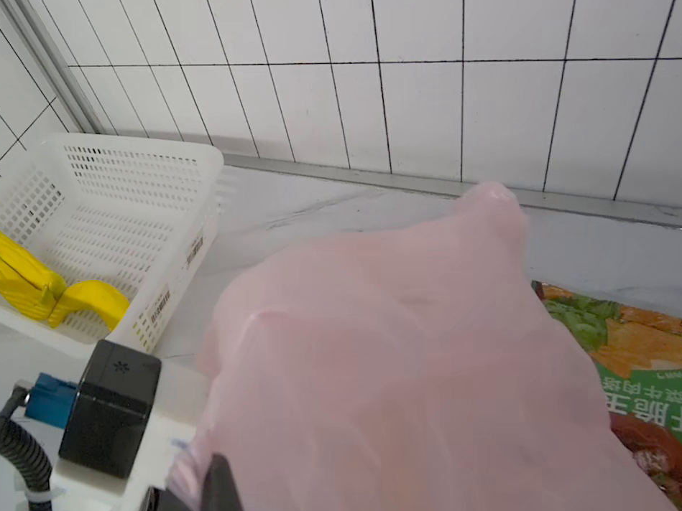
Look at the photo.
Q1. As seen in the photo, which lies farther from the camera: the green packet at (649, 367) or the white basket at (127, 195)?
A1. white basket

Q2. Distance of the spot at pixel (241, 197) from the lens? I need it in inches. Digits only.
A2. 25.0

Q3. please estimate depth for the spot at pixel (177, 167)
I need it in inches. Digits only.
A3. 23.4

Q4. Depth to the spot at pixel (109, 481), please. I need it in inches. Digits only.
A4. 6.1

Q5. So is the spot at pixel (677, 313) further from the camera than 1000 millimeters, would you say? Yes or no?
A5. no

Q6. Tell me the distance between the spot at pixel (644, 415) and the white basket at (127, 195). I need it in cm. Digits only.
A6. 58.1

